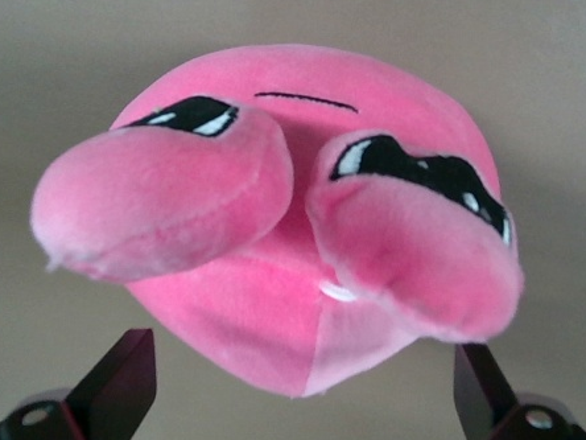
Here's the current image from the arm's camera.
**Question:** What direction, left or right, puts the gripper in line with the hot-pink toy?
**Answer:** Left

